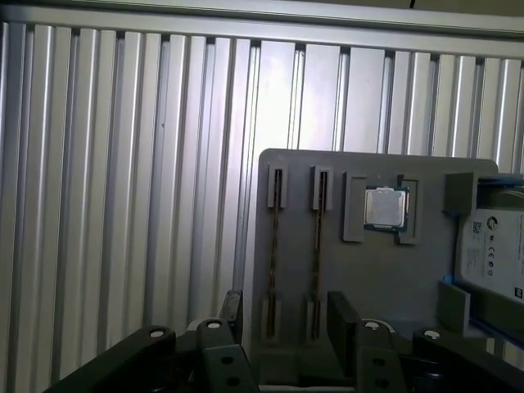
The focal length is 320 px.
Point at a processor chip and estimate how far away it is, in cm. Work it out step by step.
Pixel: (386, 202)
Edges: (385, 229), (387, 186)
Size in the image = √((387 − 385)² + (229 − 186)²) = 43 px
Actual size ≈ 3.5 cm
Distance from the camera = focal length × actual size ÷ size in the image = 320 × 3.5 ÷ 43 = 26.0 cm
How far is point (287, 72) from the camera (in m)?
0.279
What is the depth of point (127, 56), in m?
0.278
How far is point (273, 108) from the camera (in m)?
0.279
